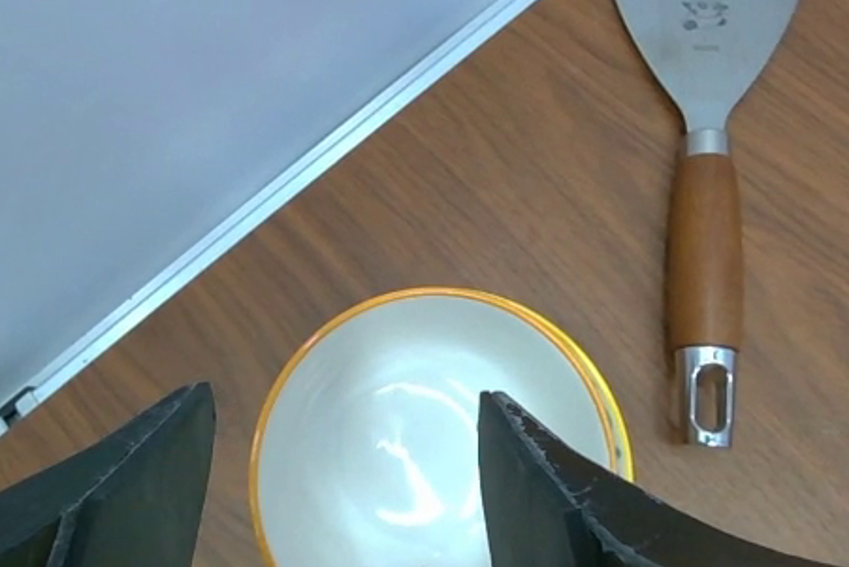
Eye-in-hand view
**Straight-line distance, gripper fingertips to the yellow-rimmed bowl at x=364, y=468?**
105 mm.

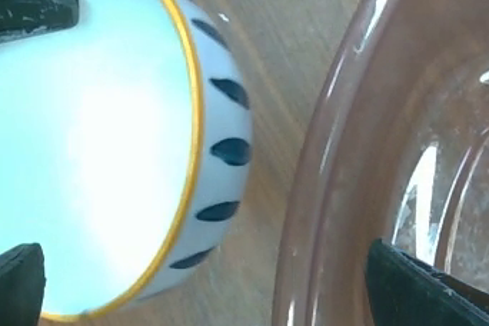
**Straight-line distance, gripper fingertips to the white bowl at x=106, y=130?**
79 mm.

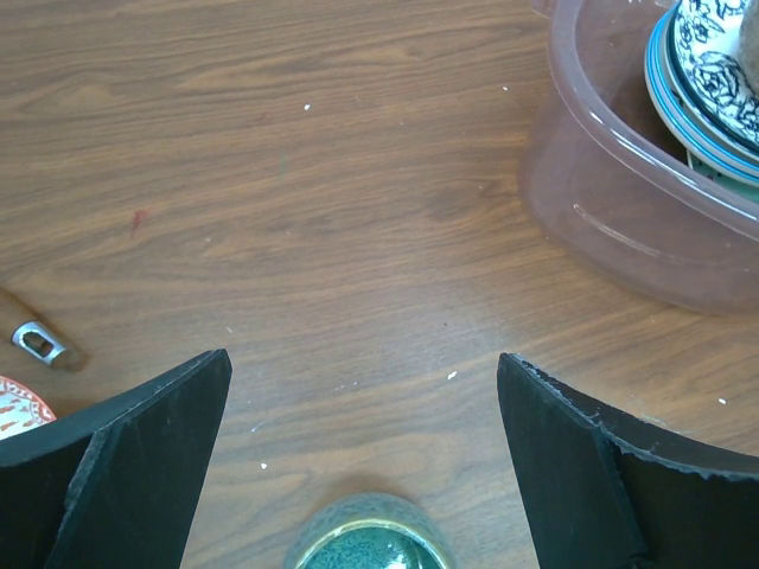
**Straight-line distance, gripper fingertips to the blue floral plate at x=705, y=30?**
439 mm.

